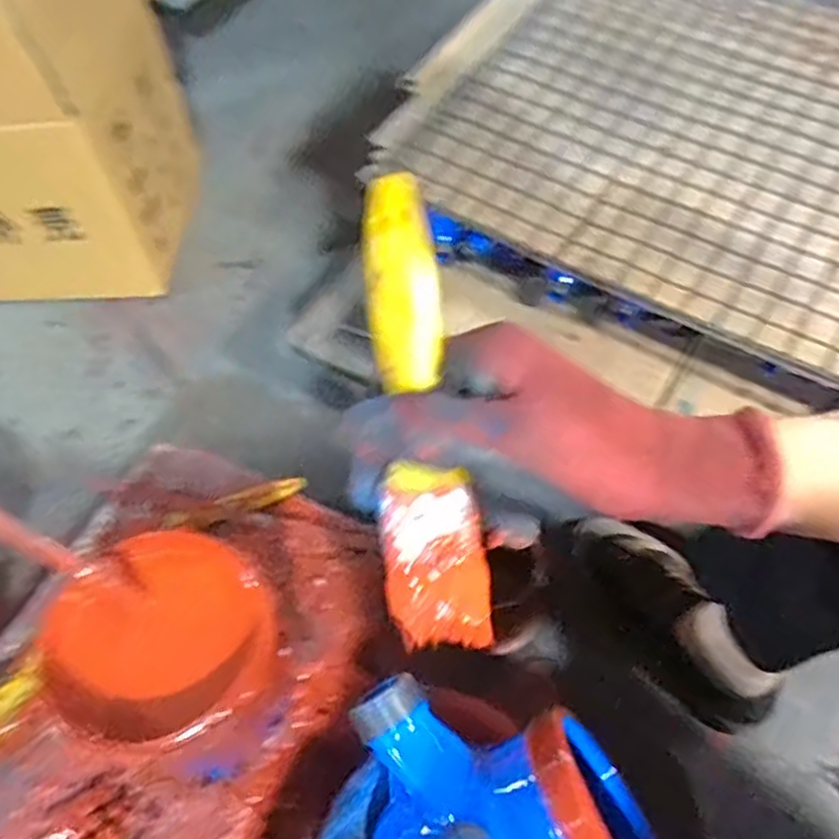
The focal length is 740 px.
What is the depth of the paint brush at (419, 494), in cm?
27.7
